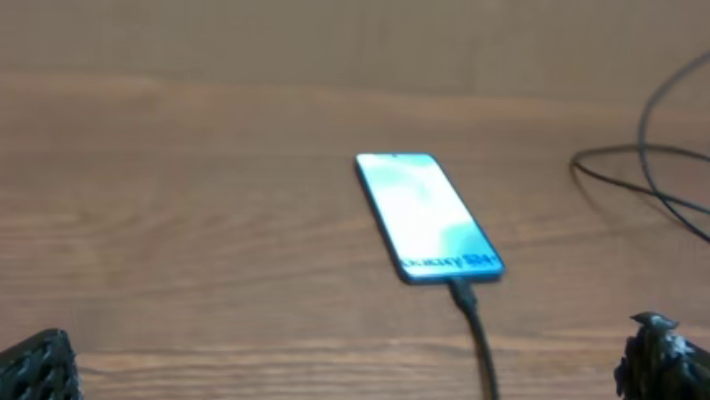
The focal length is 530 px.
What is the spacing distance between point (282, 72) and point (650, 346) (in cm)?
55.5

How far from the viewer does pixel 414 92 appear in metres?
0.638

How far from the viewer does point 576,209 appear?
1.545ft

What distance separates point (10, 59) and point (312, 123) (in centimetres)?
32.5

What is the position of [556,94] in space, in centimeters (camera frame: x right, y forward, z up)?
(26.1, 69.3, 13.7)

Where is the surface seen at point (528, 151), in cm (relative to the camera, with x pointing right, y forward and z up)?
(17.7, 55.0, 5.0)

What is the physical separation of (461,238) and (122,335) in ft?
0.768

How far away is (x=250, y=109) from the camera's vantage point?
538 millimetres

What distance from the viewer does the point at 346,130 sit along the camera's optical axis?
53.1cm

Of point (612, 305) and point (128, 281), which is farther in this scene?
point (612, 305)

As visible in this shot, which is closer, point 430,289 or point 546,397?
point 546,397

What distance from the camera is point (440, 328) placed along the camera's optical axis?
33.1 cm

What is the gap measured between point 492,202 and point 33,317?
0.345 metres

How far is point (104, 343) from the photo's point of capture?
11.17 inches

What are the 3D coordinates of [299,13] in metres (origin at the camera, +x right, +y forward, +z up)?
(-0.061, 0.568, 0.203)

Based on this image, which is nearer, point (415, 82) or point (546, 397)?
point (546, 397)

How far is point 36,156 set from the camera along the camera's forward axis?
1.367 ft

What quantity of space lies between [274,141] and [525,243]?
23.5cm

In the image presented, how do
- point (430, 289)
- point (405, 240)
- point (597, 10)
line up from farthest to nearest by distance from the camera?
point (597, 10) → point (405, 240) → point (430, 289)

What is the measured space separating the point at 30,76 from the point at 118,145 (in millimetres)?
178

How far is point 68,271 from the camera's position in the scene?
32.1 centimetres

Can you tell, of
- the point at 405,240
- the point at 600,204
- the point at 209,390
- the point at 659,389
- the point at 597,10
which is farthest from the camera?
the point at 597,10

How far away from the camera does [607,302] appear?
14.72 inches
